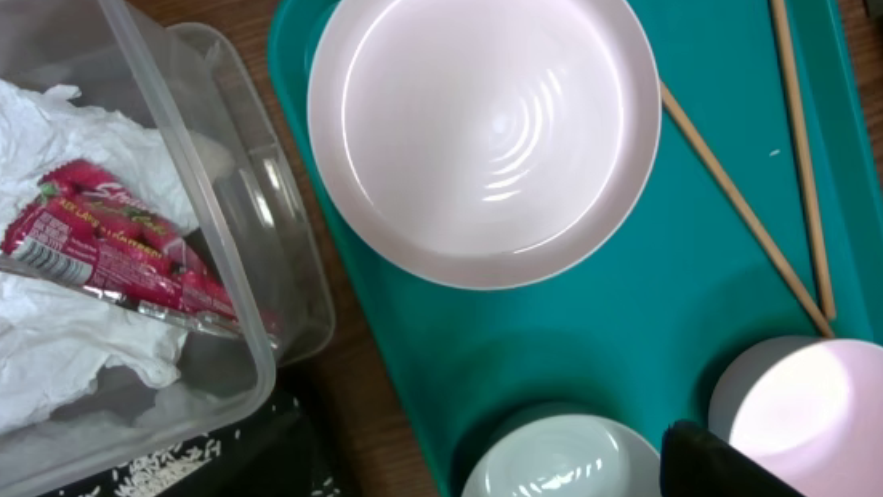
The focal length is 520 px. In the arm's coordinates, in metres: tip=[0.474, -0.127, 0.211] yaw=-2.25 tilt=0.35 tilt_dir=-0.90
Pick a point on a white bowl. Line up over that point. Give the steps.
White bowl: pixel (821, 412)
Going straight down, the gripper lands at: (460, 278)
Offset right in the image: about 0.229 m
Offset up in the image: about -0.090 m
Image right, in the arm's axes = (cos(yaw), sin(yaw)) = (cos(-2.25), sin(-2.25)) = (-0.628, -0.778)
Image up, in the arm's axes = (-sin(yaw), cos(yaw)) = (0.778, -0.628)
Move = offset right * image right + offset up * image up = 0.229 * (-0.628, -0.778) + (-0.090) * (0.778, -0.628) = (-0.214, -0.122) m
Target = tip + move = (0.474, -0.127) + (-0.214, -0.122) = (0.260, -0.249) m
Length of the move = sqrt((-0.214)^2 + (-0.122)^2) = 0.246 m
Lined up already (within 0.02 m)? 0.246 >= 0.02, so no
